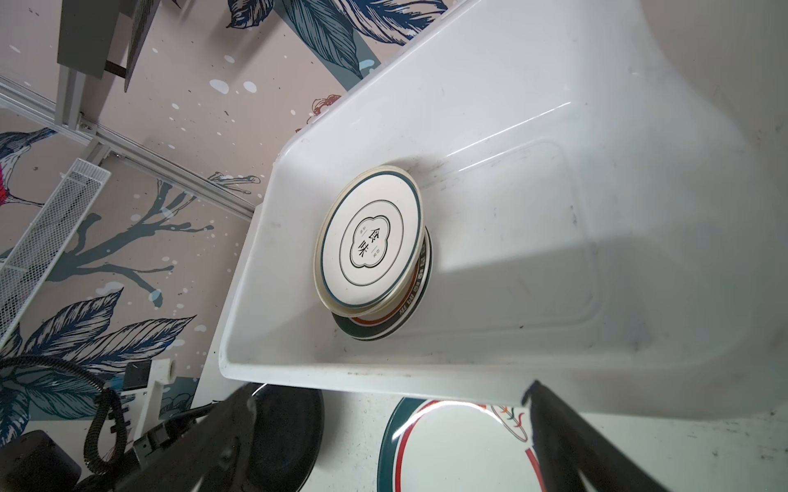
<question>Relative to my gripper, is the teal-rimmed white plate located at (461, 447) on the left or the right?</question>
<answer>right</answer>
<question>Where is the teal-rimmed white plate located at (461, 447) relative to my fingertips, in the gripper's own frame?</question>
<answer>2.5 in to the right / 7.2 in down / 3.3 in forward</answer>
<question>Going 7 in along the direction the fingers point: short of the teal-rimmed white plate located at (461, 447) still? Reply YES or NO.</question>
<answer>NO</answer>
